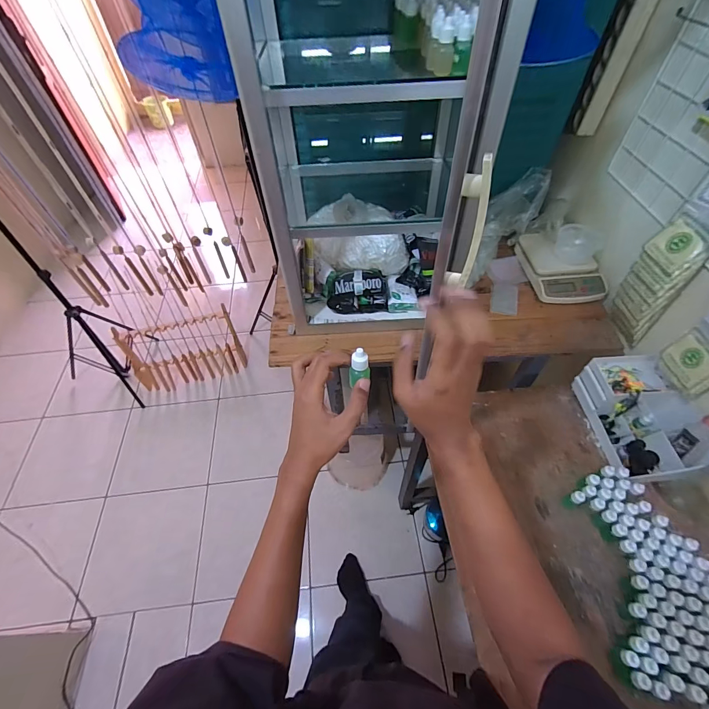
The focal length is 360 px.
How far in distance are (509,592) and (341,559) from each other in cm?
105.6

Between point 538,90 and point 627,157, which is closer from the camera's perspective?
point 627,157

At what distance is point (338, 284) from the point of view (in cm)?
76.4

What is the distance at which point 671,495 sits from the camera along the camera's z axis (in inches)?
26.77

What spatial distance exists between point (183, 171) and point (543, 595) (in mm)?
1299

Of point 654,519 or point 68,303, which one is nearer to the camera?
point 654,519

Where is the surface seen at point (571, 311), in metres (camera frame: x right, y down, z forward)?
(0.512, -0.102, 0.846)

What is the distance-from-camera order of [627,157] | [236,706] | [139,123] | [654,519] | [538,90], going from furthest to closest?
[139,123] → [538,90] → [627,157] → [654,519] → [236,706]

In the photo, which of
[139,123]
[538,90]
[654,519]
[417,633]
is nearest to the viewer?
[654,519]

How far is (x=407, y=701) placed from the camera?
336 mm

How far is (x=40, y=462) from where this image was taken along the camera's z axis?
57.69 inches

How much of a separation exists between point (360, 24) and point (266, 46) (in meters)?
0.224

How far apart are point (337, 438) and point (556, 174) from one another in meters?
0.934

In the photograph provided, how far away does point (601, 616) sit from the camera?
570 mm

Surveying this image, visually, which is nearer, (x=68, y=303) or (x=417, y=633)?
(x=417, y=633)

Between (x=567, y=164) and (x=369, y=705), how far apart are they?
3.592 ft

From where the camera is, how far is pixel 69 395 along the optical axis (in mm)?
1613

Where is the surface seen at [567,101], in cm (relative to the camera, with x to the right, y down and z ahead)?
(48.6, -57.7, 81.7)

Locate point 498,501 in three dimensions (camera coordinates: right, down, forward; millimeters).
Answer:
(140, 143, 348)

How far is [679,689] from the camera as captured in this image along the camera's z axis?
48.2cm

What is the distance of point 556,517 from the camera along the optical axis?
2.151 ft

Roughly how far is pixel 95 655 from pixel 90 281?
1205 millimetres

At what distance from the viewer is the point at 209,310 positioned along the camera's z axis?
1492mm
